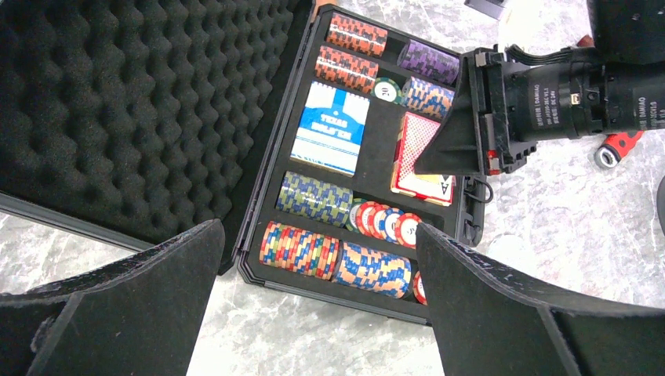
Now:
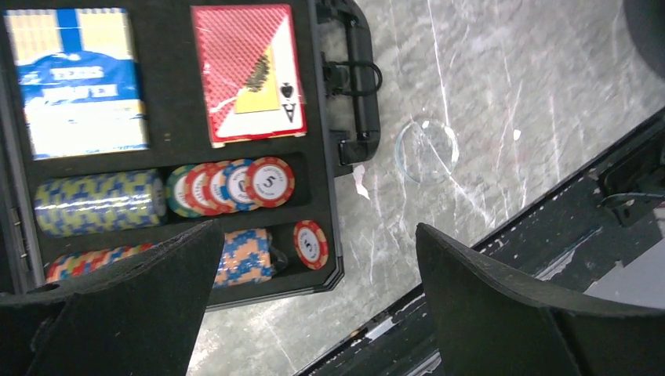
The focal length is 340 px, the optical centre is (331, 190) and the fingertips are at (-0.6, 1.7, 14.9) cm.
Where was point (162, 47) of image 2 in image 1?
[379, 126]
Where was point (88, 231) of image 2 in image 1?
[299, 210]
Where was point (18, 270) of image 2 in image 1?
[245, 218]
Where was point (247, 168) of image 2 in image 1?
[399, 215]
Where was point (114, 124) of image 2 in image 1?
[343, 154]
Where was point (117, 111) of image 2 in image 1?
[347, 148]
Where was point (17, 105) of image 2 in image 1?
[296, 125]
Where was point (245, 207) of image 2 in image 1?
[391, 240]
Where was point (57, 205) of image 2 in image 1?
[295, 185]
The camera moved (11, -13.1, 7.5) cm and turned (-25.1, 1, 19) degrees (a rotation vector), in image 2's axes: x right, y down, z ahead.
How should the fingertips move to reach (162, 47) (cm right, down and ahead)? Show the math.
Match in image 1: (379, 126)
Lens distortion: small
Without the rotation = (379, 126) rotated by (25.1, -1, -19) degrees = (326, -67)
Shift in x = 326 - 162 = 164 px
Pixels from centre = 326 - 331 = -5 px
Depth = (focal length * move right - pixels from centre * move ahead) / shift = (340 * 11 - (-5) * 7.5) / 164 = (3740 - (-37.5)) / 164 = 3777.5 / 164 = 23.0 cm
Right of the camera: about -11.6 cm
Down from the camera: about -9.8 cm
Offset = (right, down, depth) - fingertips = (-11.6, -9.8, 23.0) - (-0.6, 1.7, 14.9) = (-11.0, -11.5, 8.1) cm
Between the fingers? no
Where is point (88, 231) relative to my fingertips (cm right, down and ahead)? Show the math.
Match in image 1: (299, 210)
Lens distortion: small
Without the rotation = (299, 210) rotated by (25.1, -1, -19) degrees = (274, 69)
Shift in x = 274 - 88 = 186 px
Pixels from centre = 274 - 331 = -57 px
Depth = (focal length * move right - pixels from centre * move ahead) / shift = (340 * 11 - (-57) * 7.5) / 186 = (3740 - (-427.5)) / 186 = 4167.5 / 186 = 22.4 cm
Right of the camera: about -16.3 cm
Down from the camera: about 2.8 cm
Offset = (right, down, depth) - fingertips = (-16.3, 2.8, 22.4) - (-0.6, 1.7, 14.9) = (-15.7, 1.1, 7.5) cm
Between the fingers? no
